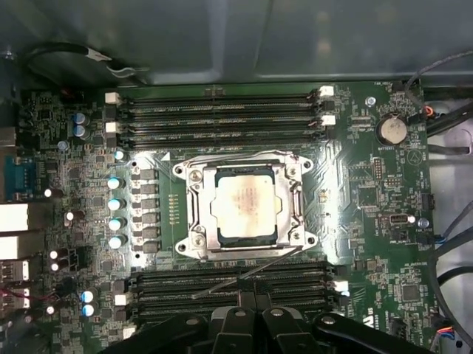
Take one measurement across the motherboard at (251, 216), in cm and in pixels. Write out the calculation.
Physical span ≈ 28.5 cm
Opposite edges: (51, 221), (431, 213)
Span in pixels = √((431 − 51)² + (221 − 213)²) = 380 px
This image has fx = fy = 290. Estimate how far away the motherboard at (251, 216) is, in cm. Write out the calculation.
Distance from the camera = focal length × physical span / span in pixels = 290 × 28.5 / 380 = 21.8 cm
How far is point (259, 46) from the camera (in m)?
0.170
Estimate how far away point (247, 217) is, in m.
0.208
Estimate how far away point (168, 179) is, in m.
0.214
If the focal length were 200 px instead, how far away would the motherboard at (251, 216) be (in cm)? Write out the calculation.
Distance from the camera = focal length × physical span / span in pixels = 200 × 28.5 / 380 = 15.0 cm
